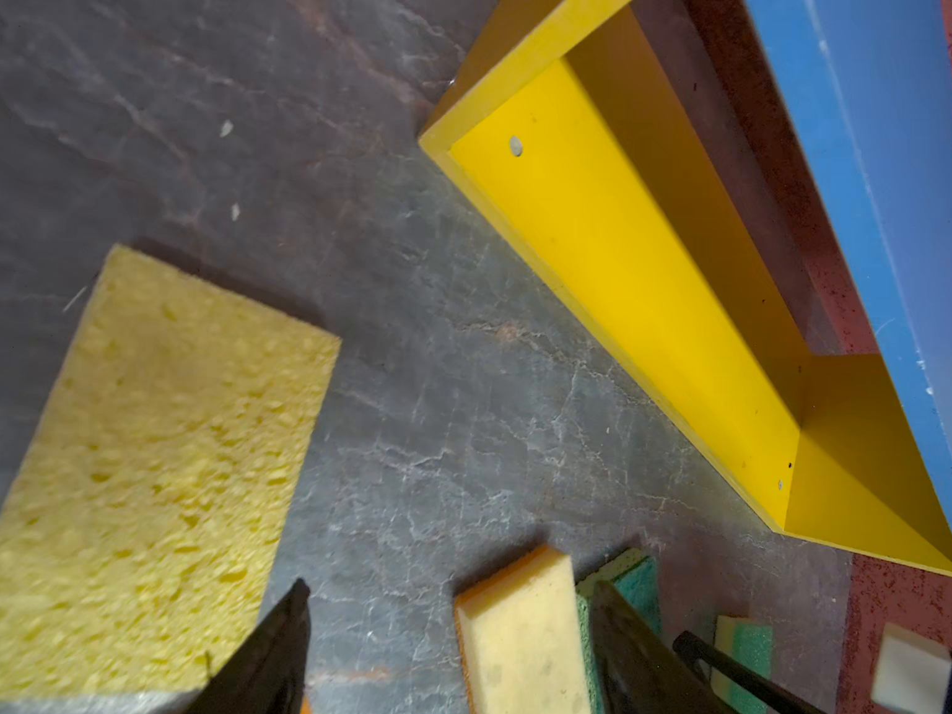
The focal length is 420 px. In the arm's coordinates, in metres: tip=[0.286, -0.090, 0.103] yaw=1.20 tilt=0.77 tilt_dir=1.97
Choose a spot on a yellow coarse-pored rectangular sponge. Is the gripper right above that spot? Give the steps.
Yellow coarse-pored rectangular sponge: at (114, 594)
Going straight down, the gripper lands at: (311, 508)
Error right in the picture ≈ -0.062 m
Error up in the picture ≈ -0.010 m
Picture right, in the arm's axes = (cos(yaw), sin(yaw)) = (cos(1.20), sin(1.20)) = (0.362, 0.932)
Picture up, in the arm's axes = (-sin(yaw), cos(yaw)) = (-0.932, 0.362)
Move = error right * picture right + error up * picture up = -0.062 * (0.362, 0.932) + (-0.010) * (-0.932, 0.362) = (-0.013, -0.061) m
New position = tip + move = (0.286, -0.090) + (-0.013, -0.061) = (0.273, -0.151) m
Distance to move = sqrt((-0.013)^2 + (-0.061)^2) = 0.062 m
Lined up (within 0.02 m)? 0.062 >= 0.02, so no
